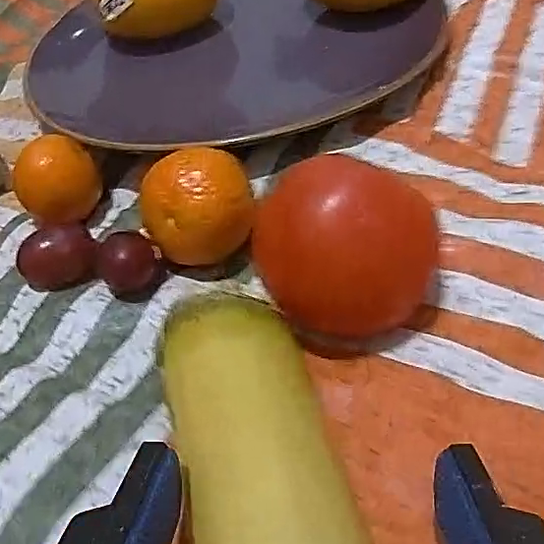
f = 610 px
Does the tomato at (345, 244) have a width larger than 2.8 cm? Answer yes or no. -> Yes.
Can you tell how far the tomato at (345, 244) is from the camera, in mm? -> 149 mm.
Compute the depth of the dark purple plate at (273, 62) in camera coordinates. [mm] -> 250 mm.
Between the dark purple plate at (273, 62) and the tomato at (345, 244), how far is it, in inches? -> 5.5 in.
